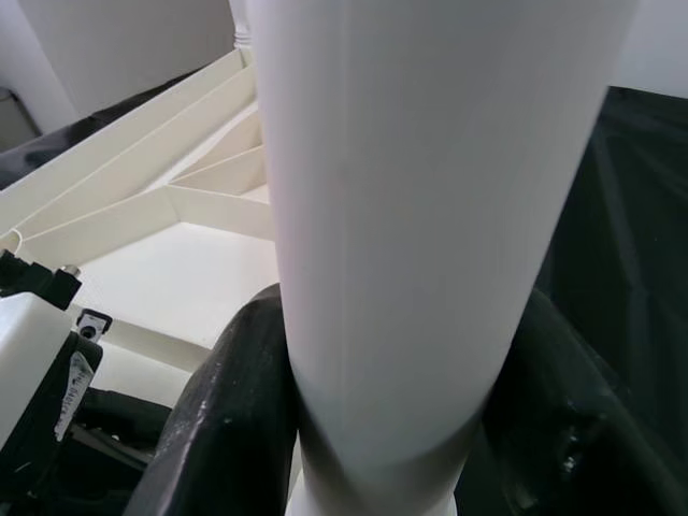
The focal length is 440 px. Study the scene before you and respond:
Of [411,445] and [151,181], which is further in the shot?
[151,181]

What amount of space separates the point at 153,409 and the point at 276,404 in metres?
0.166

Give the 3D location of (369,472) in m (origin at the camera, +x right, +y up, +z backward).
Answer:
(0.004, -0.033, -0.066)

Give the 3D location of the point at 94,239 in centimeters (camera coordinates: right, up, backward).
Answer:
(-17.2, 0.9, -29.9)

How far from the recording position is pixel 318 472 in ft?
0.236

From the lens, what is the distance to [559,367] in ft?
0.189

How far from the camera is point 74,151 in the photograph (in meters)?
0.362

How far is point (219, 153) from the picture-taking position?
376 millimetres

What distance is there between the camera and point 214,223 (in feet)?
1.008

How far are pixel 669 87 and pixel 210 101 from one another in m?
0.446

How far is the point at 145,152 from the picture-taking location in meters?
0.381

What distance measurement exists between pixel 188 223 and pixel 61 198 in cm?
10.2

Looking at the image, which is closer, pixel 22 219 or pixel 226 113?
pixel 22 219

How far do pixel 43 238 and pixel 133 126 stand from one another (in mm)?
152

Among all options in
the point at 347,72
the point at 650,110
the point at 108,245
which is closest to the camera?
the point at 347,72

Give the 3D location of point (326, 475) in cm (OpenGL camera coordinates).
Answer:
(-0.3, -3.6, -7.1)

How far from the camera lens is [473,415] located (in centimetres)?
6.4

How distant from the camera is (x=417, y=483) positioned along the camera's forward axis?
6.7cm

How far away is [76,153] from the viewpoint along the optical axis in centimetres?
36.2

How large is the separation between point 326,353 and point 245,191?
29.9 centimetres

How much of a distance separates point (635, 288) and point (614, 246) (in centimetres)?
3.6

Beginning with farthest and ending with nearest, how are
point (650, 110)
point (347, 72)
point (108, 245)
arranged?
1. point (650, 110)
2. point (108, 245)
3. point (347, 72)

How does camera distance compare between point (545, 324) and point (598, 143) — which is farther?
point (598, 143)
